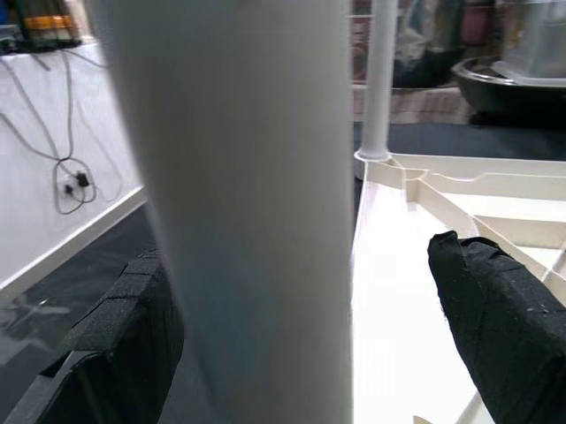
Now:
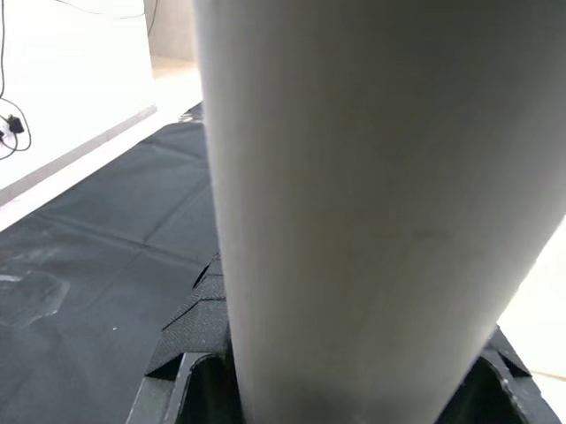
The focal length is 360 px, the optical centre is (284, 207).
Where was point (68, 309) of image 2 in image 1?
hidden
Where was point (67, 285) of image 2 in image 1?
hidden
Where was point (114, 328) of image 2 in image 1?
hidden
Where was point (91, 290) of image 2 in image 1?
hidden
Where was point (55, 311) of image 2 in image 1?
hidden
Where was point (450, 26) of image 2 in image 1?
out of view
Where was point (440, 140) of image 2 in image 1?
out of view
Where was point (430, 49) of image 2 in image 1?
out of view
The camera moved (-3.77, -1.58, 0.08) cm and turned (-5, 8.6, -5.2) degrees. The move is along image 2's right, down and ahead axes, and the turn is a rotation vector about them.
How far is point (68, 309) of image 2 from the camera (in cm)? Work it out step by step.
Same point in image 1: hidden, so can't triangulate
Depth by eye ≈ 32.7 cm
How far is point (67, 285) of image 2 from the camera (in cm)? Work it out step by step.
Same point in image 1: hidden, so can't triangulate
Depth by eye ≈ 34.7 cm
